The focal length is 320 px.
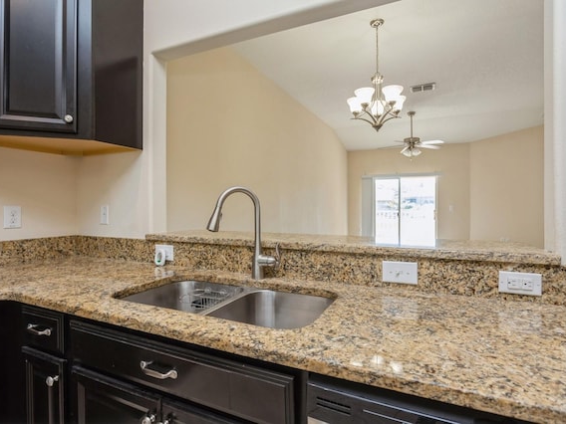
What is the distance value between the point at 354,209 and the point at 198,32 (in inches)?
267

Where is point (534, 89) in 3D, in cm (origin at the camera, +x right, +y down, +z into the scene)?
(318, -156, 395)

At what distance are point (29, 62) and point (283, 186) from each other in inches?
109

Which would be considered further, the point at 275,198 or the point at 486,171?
the point at 486,171

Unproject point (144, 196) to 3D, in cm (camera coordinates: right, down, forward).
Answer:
(-73, -8, 171)

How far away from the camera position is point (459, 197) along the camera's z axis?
6.98 m

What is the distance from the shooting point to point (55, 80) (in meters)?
1.35

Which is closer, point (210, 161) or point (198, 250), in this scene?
point (198, 250)

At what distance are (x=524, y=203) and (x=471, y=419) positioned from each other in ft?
21.1

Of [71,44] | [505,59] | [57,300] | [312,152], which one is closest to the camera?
[57,300]

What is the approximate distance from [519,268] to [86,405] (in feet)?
4.81

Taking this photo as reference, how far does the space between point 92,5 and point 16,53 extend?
36 cm

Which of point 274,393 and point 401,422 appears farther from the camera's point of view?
point 274,393

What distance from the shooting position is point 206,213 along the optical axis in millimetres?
2491

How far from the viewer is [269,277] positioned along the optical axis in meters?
1.37

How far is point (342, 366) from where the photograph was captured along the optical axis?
64 centimetres

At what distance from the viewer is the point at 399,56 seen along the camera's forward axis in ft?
10.0

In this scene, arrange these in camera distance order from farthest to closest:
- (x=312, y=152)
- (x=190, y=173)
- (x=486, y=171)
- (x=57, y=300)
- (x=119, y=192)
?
(x=486, y=171), (x=312, y=152), (x=190, y=173), (x=119, y=192), (x=57, y=300)

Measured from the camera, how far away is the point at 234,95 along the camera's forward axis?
2846 millimetres

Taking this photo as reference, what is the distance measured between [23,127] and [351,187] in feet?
23.7

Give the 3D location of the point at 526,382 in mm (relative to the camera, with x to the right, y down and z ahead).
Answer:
(436, 305, 559)

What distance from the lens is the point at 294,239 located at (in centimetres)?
146

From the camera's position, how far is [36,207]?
5.91ft
